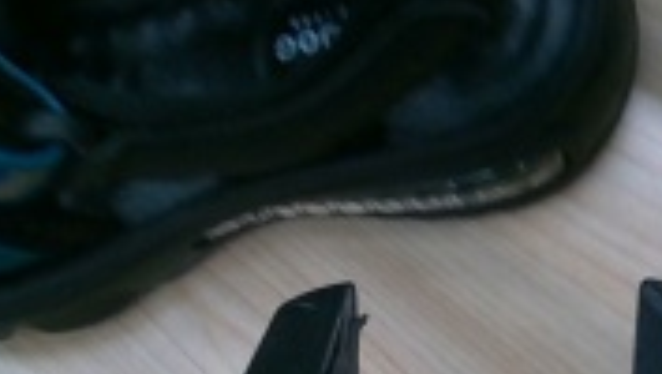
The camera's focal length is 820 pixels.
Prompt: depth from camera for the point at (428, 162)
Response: 16.0 centimeters

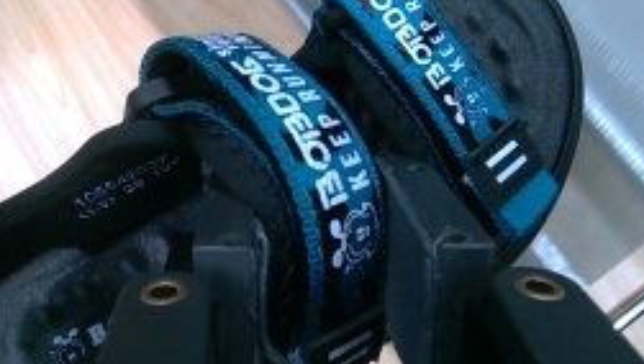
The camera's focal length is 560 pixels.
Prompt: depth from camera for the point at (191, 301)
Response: 6.7 centimeters

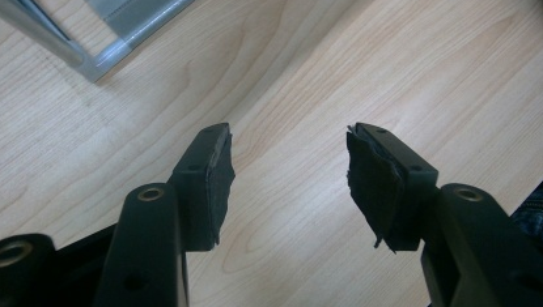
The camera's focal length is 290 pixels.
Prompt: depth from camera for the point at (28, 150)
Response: 18.8 centimeters

